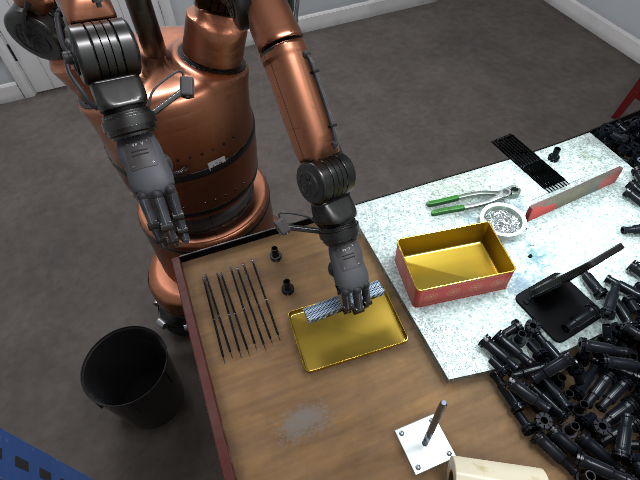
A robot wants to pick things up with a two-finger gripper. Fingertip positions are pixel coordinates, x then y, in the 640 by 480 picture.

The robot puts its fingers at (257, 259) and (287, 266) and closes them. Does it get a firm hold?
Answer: No

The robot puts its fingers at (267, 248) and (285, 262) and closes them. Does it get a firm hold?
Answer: Yes

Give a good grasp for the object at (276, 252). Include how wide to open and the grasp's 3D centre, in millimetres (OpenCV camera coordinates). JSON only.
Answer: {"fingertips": [[265, 257], [287, 253]], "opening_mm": 44, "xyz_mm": [-87, 31, 950]}

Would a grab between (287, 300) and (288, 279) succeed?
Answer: Yes

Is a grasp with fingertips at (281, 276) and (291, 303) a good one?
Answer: Yes

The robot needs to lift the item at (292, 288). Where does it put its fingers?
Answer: [[276, 291], [299, 287]]

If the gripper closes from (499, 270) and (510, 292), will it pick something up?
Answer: No

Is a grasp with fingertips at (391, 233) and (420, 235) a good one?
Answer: No

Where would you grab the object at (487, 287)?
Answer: [[471, 276], [482, 298]]

